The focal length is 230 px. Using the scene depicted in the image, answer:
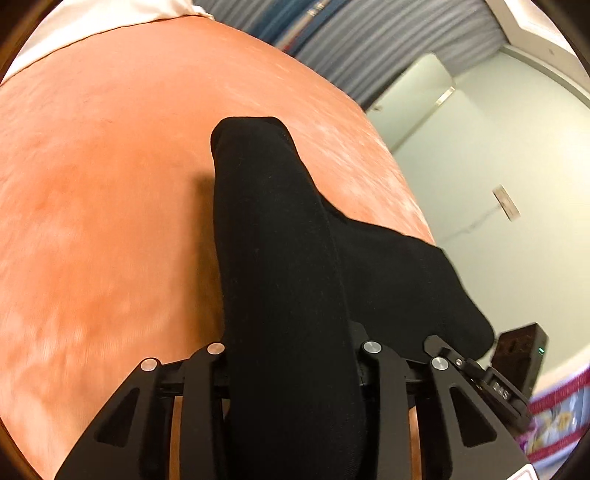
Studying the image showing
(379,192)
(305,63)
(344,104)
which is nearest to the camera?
(379,192)

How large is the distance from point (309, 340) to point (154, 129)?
23.9 centimetres

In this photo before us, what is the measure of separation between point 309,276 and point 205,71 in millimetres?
446

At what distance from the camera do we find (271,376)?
0.059 metres

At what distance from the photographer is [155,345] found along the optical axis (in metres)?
0.104

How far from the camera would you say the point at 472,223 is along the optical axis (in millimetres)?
1147

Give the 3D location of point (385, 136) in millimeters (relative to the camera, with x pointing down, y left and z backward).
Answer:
(-1164, -939, -2075)

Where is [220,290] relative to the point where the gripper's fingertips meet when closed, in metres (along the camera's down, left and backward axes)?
(-0.006, 0.051, -0.019)

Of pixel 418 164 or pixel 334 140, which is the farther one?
pixel 418 164

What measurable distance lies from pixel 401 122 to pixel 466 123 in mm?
779

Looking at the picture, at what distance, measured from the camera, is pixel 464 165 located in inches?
49.68

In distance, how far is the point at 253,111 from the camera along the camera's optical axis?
0.320m

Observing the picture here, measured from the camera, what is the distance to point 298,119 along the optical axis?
16.42 inches

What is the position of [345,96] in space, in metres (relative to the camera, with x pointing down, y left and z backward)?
(-0.888, -0.289, -1.119)

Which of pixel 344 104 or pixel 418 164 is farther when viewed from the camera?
pixel 418 164

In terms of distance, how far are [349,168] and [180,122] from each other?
1.063 ft

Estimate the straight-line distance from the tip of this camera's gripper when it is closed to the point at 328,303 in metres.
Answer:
0.057

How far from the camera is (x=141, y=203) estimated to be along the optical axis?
0.140 metres

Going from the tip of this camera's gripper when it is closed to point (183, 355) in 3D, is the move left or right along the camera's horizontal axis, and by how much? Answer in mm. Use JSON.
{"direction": "left", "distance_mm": 66}

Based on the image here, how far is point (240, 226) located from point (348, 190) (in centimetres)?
30.4

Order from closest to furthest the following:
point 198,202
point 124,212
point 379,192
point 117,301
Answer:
point 117,301 → point 124,212 → point 198,202 → point 379,192

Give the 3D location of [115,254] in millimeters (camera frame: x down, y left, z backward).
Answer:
(4, 115, -112)

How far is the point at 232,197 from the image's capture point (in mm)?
113

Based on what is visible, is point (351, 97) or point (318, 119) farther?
point (351, 97)

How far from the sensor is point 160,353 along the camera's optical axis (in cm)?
10.4

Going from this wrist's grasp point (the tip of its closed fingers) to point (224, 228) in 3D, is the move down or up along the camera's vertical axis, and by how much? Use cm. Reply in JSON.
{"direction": "up", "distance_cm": 4.4}

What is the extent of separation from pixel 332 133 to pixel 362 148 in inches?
5.49
